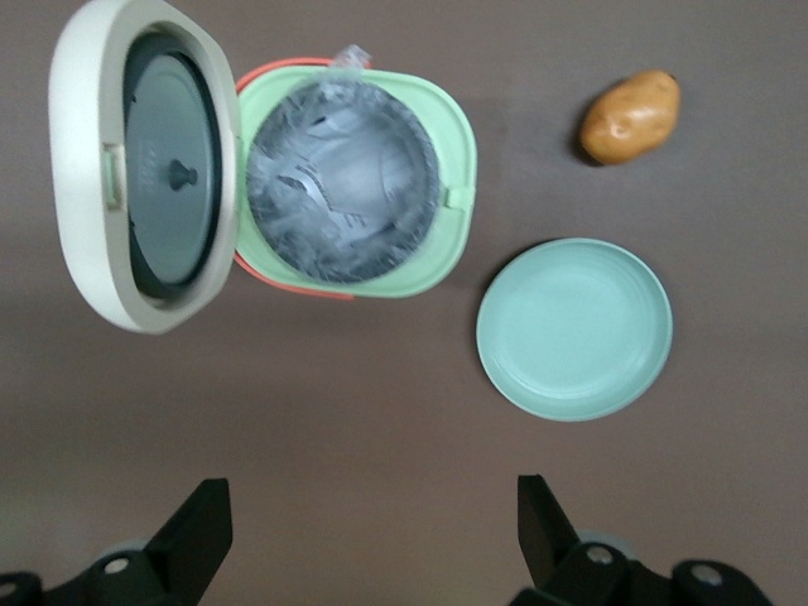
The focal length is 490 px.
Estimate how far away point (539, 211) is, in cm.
50.5
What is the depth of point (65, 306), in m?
0.59
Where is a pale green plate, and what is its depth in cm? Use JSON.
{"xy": [576, 321], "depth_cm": 52.2}
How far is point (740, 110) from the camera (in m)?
0.46
